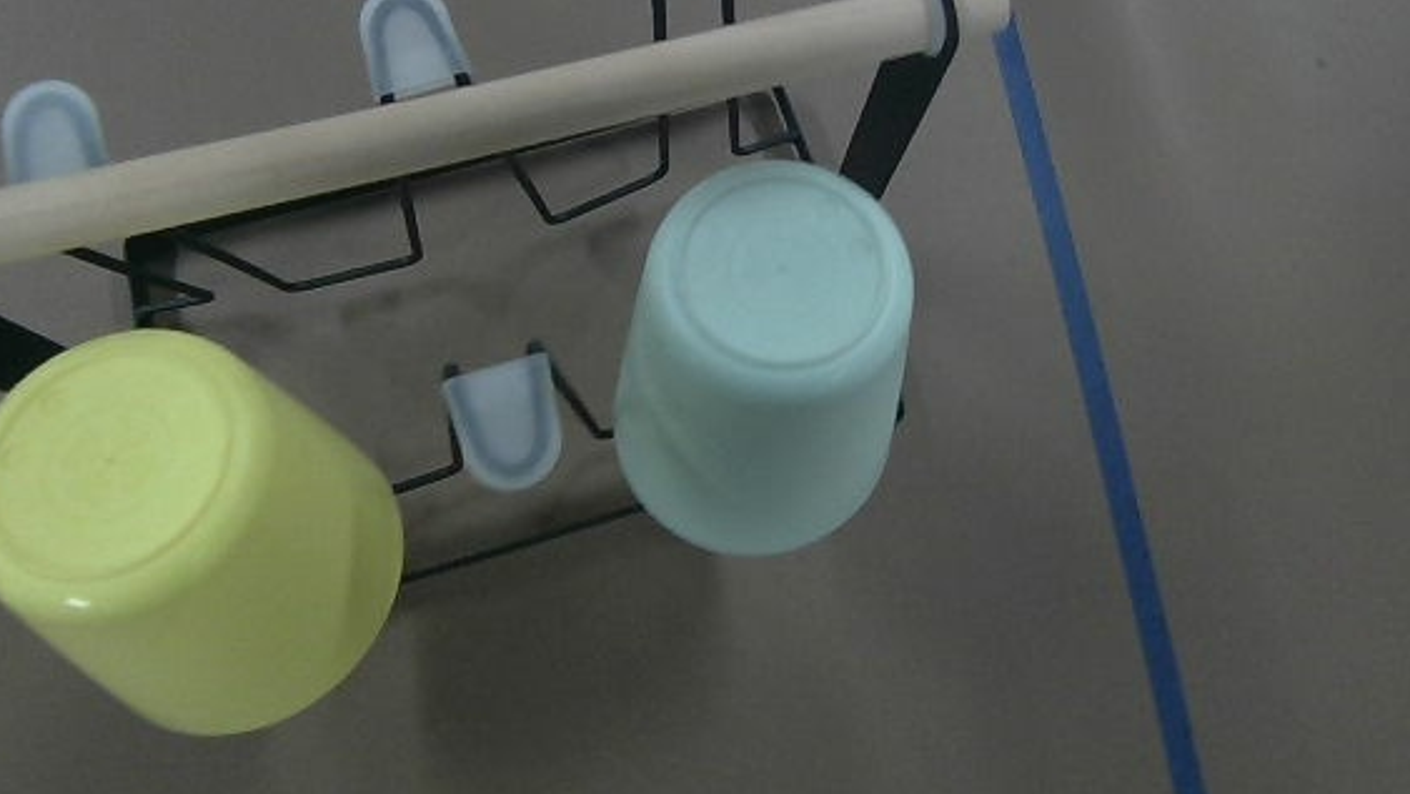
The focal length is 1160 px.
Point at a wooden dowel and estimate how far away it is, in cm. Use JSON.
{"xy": [171, 189], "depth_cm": 20.9}
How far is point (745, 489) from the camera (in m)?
0.232
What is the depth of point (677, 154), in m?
0.404
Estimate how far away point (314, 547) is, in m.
0.243
